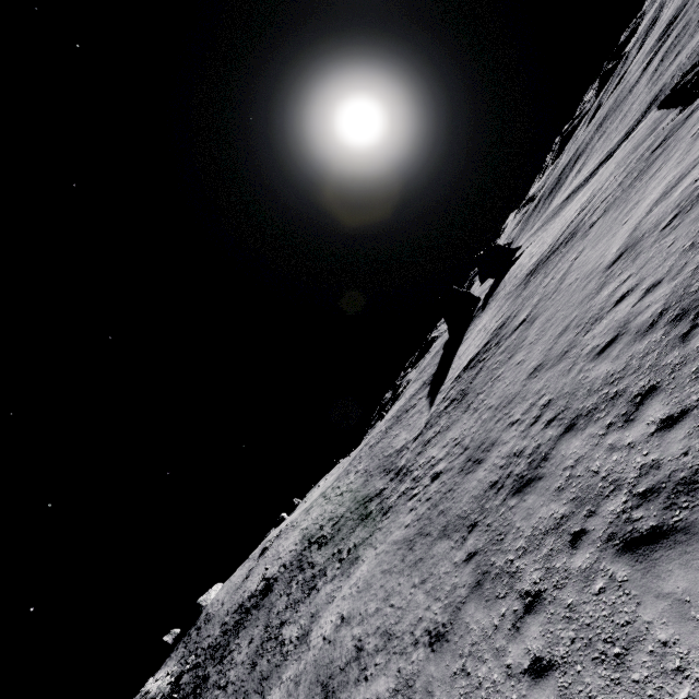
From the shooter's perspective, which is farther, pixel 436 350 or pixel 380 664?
pixel 436 350

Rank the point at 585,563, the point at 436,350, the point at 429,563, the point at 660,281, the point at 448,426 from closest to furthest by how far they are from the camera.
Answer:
the point at 585,563 → the point at 660,281 → the point at 429,563 → the point at 448,426 → the point at 436,350

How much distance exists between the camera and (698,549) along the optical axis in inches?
154

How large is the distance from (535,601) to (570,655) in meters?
1.25

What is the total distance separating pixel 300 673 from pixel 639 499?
1770cm

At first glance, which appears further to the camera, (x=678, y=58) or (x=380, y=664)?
(x=678, y=58)

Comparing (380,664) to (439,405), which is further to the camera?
(439,405)

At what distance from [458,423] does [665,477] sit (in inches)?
564

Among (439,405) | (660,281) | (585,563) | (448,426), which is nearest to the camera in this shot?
(585,563)

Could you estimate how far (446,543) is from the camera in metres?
11.0

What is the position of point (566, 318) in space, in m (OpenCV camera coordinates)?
(8.38, -1.20, 13.51)

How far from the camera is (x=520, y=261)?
43.0m

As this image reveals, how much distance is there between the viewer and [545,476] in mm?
7930

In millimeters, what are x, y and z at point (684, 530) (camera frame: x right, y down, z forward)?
(4015, 2168, 4191)

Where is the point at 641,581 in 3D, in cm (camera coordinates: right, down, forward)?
(360, 286, 430)

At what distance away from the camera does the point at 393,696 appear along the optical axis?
809 centimetres

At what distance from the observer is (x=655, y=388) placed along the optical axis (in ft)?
20.4

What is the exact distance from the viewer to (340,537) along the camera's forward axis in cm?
2819

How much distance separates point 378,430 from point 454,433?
35160 millimetres

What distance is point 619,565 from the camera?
473cm

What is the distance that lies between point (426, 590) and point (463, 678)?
3962 mm

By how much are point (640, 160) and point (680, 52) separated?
8680 centimetres

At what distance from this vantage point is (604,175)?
26.0 metres
